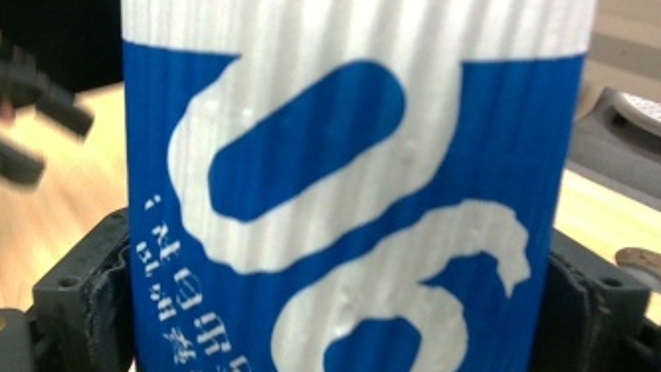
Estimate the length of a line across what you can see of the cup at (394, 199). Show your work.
Physical span ~ 5.9 cm
Edges: (129, 199), (557, 199)
Apparent span = 557 - 129 = 428 px
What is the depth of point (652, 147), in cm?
160.8
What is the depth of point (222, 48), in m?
0.046
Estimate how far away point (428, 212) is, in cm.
4.9
